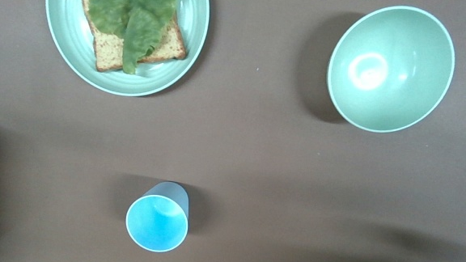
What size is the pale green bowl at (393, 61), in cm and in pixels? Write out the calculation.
True size ≈ 13.2 cm
Edges: (350, 28), (432, 109)
Apparent size = √((432 - 350)² + (109 - 28)²) = 115 px
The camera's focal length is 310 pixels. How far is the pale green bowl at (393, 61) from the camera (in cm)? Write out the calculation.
Depth = focal length × true size / apparent size = 310 × 13.2 / 115 = 35.6 cm
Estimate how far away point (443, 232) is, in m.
0.452
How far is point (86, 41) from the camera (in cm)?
39.7
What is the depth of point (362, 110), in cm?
38.9
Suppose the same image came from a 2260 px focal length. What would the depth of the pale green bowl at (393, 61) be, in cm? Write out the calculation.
Depth = focal length × true size / apparent size = 2260 × 13.2 / 115 = 259.4 cm
